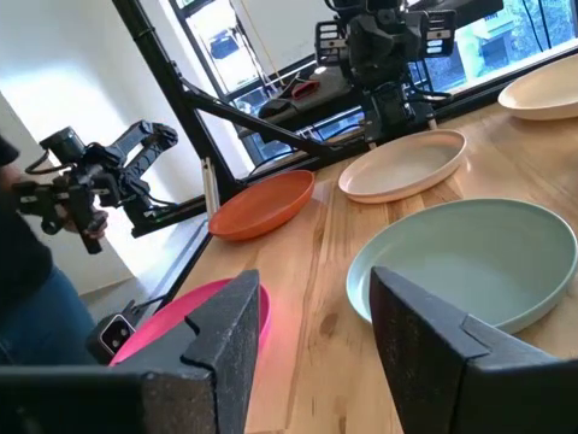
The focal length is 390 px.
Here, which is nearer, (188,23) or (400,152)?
(400,152)

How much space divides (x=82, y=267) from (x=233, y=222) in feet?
9.834

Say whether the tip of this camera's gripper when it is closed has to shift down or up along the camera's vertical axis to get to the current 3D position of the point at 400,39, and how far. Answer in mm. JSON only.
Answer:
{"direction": "up", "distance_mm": 249}

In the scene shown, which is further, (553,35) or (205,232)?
(553,35)

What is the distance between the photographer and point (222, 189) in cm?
81.4

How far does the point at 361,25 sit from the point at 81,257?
3237mm

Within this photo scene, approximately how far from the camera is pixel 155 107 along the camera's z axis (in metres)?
3.336

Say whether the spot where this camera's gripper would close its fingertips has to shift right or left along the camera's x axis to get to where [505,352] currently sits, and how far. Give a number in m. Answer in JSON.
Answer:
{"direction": "right", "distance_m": 0.026}

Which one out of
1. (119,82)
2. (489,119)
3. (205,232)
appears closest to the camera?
(489,119)

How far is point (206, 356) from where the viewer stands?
0.060 m

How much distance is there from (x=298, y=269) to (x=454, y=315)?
0.405 meters

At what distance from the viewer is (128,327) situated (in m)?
0.463

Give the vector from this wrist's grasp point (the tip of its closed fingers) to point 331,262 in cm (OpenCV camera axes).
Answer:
(4.2, 3.4, 34.8)

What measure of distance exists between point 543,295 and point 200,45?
364.6 cm

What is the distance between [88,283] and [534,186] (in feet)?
11.445

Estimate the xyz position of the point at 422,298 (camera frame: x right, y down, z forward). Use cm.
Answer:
(2.8, 1.7, 8.4)

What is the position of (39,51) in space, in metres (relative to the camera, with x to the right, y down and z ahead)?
(-1.695, -1.123, 2.587)

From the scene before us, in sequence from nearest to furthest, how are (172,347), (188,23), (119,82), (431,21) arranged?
(172,347) < (431,21) < (119,82) < (188,23)

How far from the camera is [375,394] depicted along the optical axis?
0.280 metres

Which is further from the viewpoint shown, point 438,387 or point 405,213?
point 405,213

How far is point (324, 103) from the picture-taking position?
3.539ft

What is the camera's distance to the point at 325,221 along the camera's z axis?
1.819ft

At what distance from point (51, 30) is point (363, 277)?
3.195 metres

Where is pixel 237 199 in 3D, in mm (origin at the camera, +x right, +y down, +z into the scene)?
(-96, -33, 734)

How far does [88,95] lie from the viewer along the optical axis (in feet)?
9.273

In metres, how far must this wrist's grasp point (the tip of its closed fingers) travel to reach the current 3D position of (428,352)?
0.042

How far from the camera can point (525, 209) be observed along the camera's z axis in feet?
1.168
